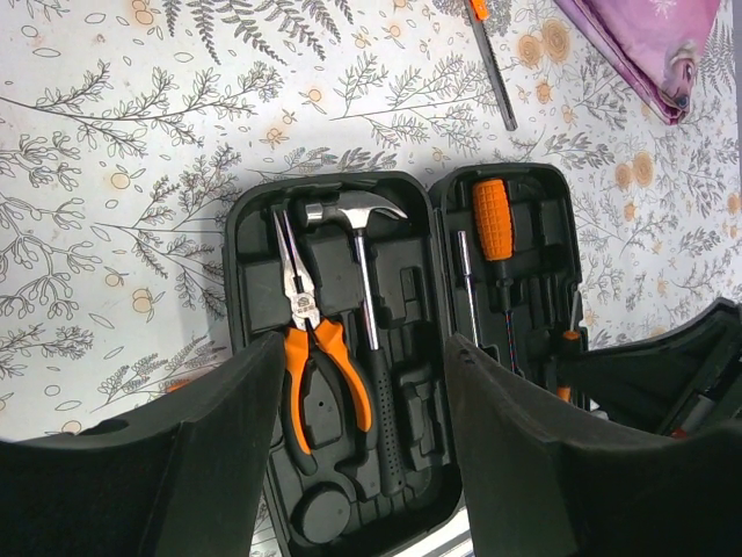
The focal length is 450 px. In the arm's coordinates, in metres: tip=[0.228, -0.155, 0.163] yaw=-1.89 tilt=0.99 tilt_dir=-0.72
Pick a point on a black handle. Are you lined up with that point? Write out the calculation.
Black handle: at (390, 455)
Going straight down, the gripper lands at: (254, 317)
Error right in the image ≈ 0.095 m
Error up in the image ≈ -0.100 m
Image right, in the arm's axes = (cos(yaw), sin(yaw)) = (cos(-1.89), sin(-1.89)) = (-0.314, -0.949)
Image up, in the arm's axes = (-sin(yaw), cos(yaw)) = (0.949, -0.314)
Move = error right · image right + error up · image up = 0.095 · (-0.314, -0.949) + (-0.100) · (0.949, -0.314) = (-0.125, -0.059) m
Goal = tip + move = (0.228, -0.155) + (-0.125, -0.059) = (0.103, -0.214) m
Distance to move = √((-0.125)² + (-0.059)²) = 0.138 m
Lined up (within 0.02 m)? 0.138 ≥ 0.02, so no
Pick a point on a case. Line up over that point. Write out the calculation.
Case: at (331, 511)
Going straight down, the gripper lands at: (254, 317)
Error right in the image ≈ 0.052 m
Error up in the image ≈ -0.130 m
Image right, in the arm's axes = (cos(yaw), sin(yaw)) = (cos(-1.89), sin(-1.89)) = (-0.314, -0.949)
Image up, in the arm's axes = (-sin(yaw), cos(yaw)) = (0.949, -0.314)
Move = error right · image right + error up · image up = 0.052 · (-0.314, -0.949) + (-0.130) · (0.949, -0.314) = (-0.140, -0.009) m
Goal = tip + move = (0.228, -0.155) + (-0.140, -0.009) = (0.088, -0.164) m
Distance to move = √((-0.140)² + (-0.009)²) = 0.140 m
Lined up already (within 0.02 m)? 0.140 ≥ 0.02, so no
